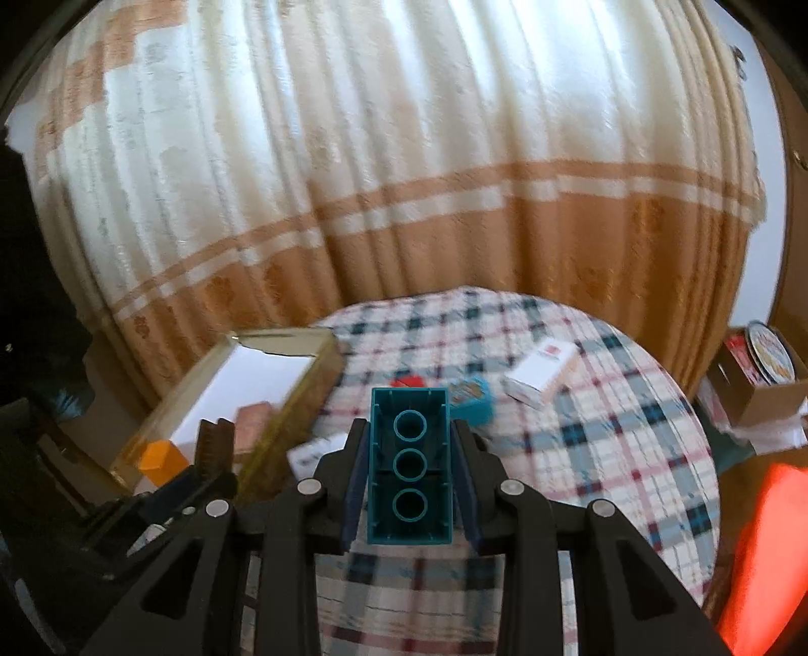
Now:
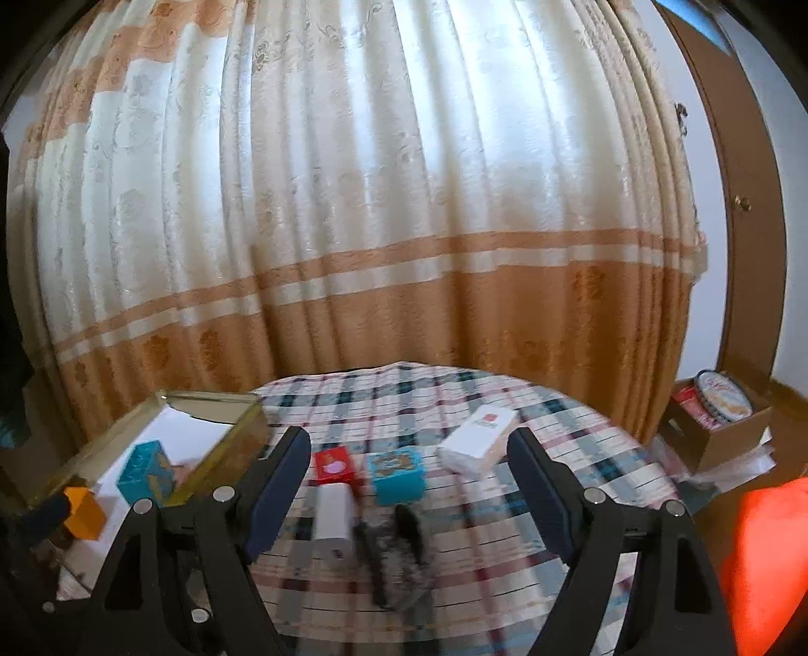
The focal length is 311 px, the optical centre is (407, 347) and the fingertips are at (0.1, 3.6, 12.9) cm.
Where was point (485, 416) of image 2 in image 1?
[547, 348]
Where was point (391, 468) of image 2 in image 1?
[461, 395]
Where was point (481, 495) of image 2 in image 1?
[541, 425]
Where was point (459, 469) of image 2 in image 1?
[523, 398]
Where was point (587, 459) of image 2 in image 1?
[635, 399]
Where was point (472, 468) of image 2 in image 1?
[535, 398]
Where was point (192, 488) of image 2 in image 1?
[276, 427]
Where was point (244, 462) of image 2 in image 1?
[323, 393]
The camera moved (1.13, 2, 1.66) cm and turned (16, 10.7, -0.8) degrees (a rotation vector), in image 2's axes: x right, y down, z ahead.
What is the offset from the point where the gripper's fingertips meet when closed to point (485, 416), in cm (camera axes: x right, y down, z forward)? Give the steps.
Same point in image 1: (547, 348)
Lens distortion: too large to triangulate
Estimated depth ≈ 28.1 cm
Right of the camera ≈ 7.3 cm
Down from the camera ≈ 6.5 cm
From the fingertips = (right, down, depth) − fingertips = (7.3, 6.5, 28.1) − (0.1, 3.6, 12.9) = (7.2, 2.9, 15.2) cm
Would the fingertips close on that exact spot? no
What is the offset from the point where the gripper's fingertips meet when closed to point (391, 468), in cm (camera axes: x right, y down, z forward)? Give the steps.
Same point in image 1: (461, 395)
Lens distortion: too large to triangulate
Estimated depth ≈ 22.6 cm
Right of the camera ≈ -1.2 cm
Down from the camera ≈ 9.2 cm
From the fingertips = (right, down, depth) − fingertips = (-1.2, 9.2, 22.6) − (0.1, 3.6, 12.9) = (-1.3, 5.6, 9.7) cm
Would the fingertips close on that exact spot? no
